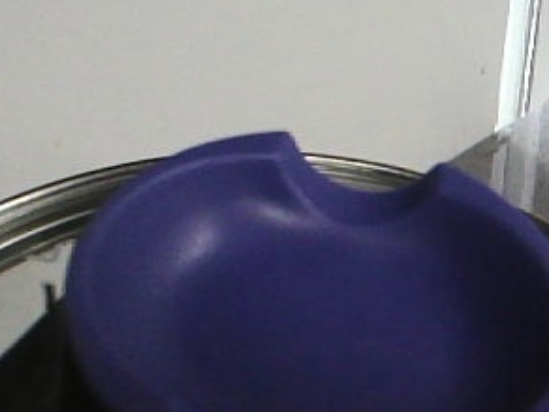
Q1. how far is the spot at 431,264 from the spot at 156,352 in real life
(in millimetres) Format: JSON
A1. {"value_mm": 37}

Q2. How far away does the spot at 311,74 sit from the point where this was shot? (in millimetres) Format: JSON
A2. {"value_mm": 573}

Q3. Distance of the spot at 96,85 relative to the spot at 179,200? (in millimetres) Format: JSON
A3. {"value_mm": 338}

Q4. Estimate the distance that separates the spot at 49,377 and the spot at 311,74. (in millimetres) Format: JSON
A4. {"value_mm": 492}

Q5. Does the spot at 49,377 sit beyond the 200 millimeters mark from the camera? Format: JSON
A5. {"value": false}

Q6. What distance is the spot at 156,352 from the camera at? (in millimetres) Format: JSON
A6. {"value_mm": 111}

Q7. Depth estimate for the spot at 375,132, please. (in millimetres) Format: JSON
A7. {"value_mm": 653}

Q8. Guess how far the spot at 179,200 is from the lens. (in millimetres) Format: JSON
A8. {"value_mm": 125}

